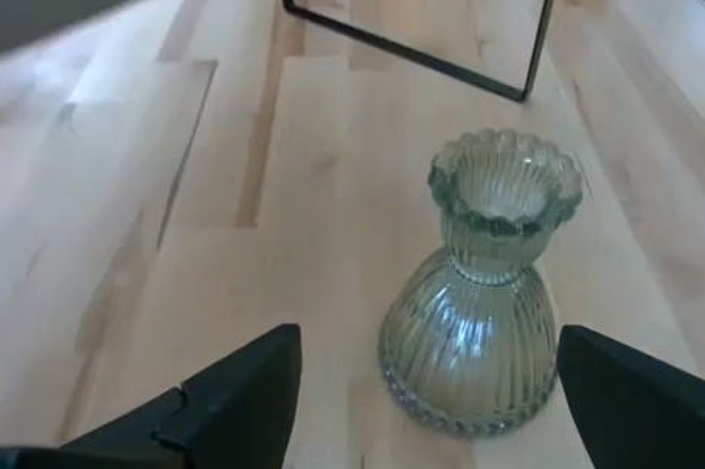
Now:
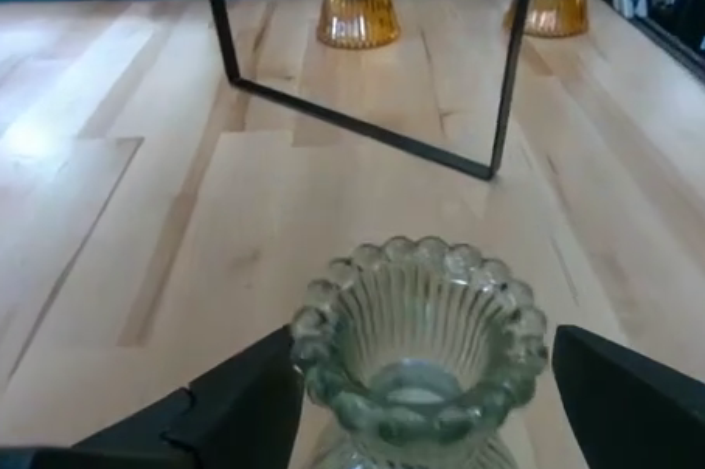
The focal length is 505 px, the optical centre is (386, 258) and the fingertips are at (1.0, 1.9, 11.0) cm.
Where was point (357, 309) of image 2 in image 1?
[463, 172]
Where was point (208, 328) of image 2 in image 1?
[303, 216]
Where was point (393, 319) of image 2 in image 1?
[484, 180]
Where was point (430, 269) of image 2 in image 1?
[508, 150]
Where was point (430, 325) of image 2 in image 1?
[507, 183]
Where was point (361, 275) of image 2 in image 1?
[464, 152]
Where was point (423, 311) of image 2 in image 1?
[502, 176]
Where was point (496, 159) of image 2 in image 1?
[529, 83]
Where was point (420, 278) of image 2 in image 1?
[501, 157]
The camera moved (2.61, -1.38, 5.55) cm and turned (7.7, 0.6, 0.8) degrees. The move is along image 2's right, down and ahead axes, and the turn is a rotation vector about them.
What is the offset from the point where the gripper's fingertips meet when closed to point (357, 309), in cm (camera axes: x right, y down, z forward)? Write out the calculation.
Match in image 1: (463, 172)
Lens distortion: small
Without the rotation = (463, 172) rotated by (-7.7, -0.6, -0.8) degrees = (456, 240)
Parallax in x = 456 − 357 = 99 px
Pixels from centre = 456 − 386 = 70 px
Depth = (focal length × move right − pixels from centre × move ahead) / parallax = (505 × 2.61 − 70 × 5.55) / 99 = (1318.05 − 388.5) / 99 = 929.55 / 99 = 9.4 cm
Right of the camera = (x − centre x) × depth / focal length = (357 − 386) × 9.4 / 505 = -0.5 cm
Down from the camera = (y − centre y) × depth / focal length = (309 − 258) × 9.4 / 505 = 0.9 cm
Offset = (right, down, depth) − fingertips = (-0.5, 0.9, 9.4) − (1.0, 1.9, 11.0) = (-1.5, -1.0, -1.6) cm
Is that point where the fingertips would close? maybe
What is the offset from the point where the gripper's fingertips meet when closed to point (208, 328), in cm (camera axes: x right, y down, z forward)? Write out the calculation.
Match in image 1: (303, 216)
Lens distortion: small
Without the rotation = (303, 216) rotated by (-7.7, -0.6, -0.8) degrees = (298, 285)
Parallax in x = 298 − 208 = 90 px
Pixels from centre = 298 − 386 = -88 px
Depth = (focal length × move right − pixels from centre × move ahead) / parallax = (505 × 2.61 − (-88) × 5.55) / 90 = (1318.05 − (-488.4)) / 90 = 1806.45 / 90 = 20.1 cm
Right of the camera = (x − centre x) × depth / focal length = (208 − 386) × 20.1 / 505 = -7.1 cm
Down from the camera = (y − centre y) × depth / focal length = (328 − 258) × 20.1 / 505 = 2.8 cm
Offset = (right, down, depth) − fingertips = (-7.1, 2.8, 20.1) − (1.0, 1.9, 11.0) = (-8.1, 0.9, 9.1) cm
Is that point where the fingertips would close? no
